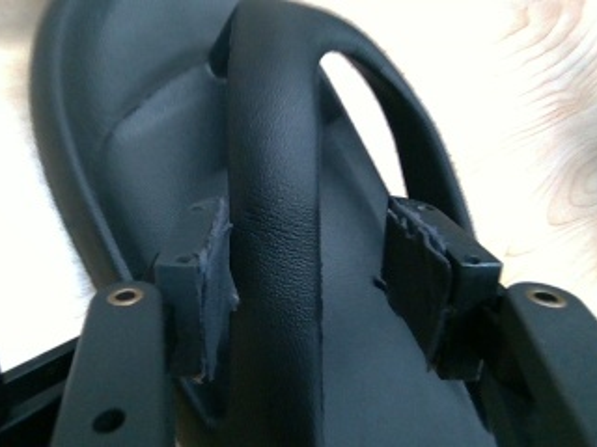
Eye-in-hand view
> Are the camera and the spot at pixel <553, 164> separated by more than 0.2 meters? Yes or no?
Yes.
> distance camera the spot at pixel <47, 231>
Estimated at 12.4 centimeters.
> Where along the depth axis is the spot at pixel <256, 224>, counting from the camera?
The spot at pixel <256, 224> sits about 10.1 centimeters away.
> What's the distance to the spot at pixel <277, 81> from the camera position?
Estimated at 10.9 centimeters.
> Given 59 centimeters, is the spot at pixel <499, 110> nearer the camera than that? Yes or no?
Yes.
